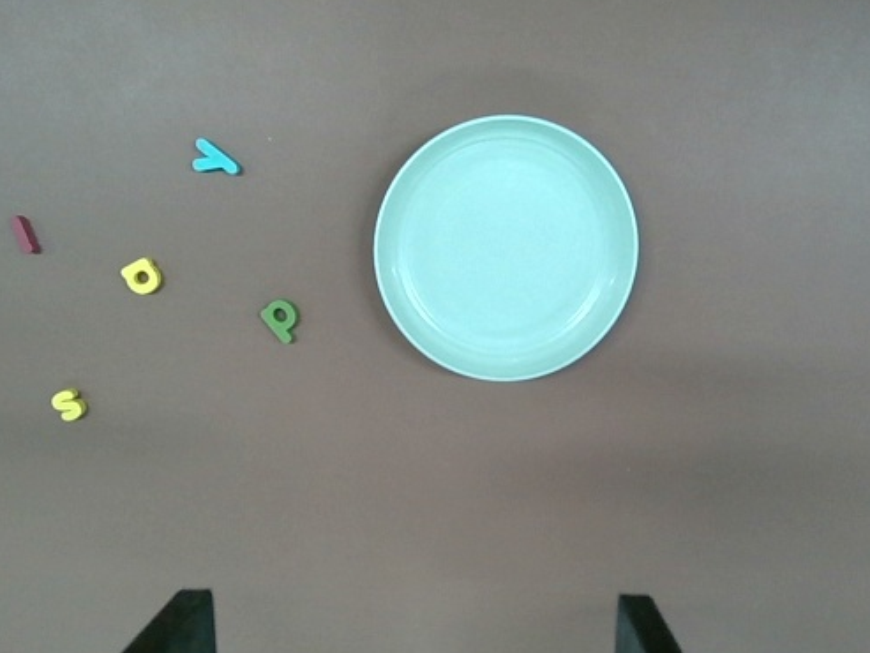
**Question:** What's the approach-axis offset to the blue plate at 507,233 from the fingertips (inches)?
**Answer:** 15.0 in

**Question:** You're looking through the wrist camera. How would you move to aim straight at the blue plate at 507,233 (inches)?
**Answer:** right by 1.8 in, then up by 4.5 in

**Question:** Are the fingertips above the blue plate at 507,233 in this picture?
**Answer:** no

